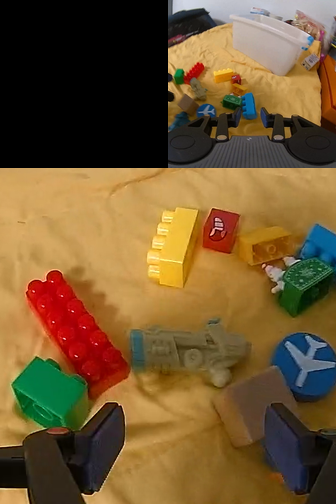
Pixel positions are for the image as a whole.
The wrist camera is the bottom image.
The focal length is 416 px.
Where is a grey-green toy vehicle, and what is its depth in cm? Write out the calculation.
Location: (189, 352)
Edge pixels: (129, 337), (244, 358)
Size in pixels = √((244 - 129)² + (358 - 337)²) = 117 px
Physical size ≈ 6.2 cm
Distance = focal length · physical size / size in pixels = 416 · 6.2 / 117 = 22.0 cm
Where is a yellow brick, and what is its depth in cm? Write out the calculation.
Location: (171, 245)
Edge pixels: (152, 240), (193, 251)
Size in pixels = √((193 - 152)² + (251 - 240)²) = 42 px
Physical size ≈ 2.7 cm
Distance = focal length · physical size / size in pixels = 416 · 2.7 / 42 = 26.7 cm
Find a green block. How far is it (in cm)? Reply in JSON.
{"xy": [50, 392], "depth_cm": 17.8}
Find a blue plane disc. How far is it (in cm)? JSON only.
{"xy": [306, 366], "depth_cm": 22.1}
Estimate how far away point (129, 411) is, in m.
0.207
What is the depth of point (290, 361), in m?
0.223
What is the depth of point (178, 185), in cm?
30.2
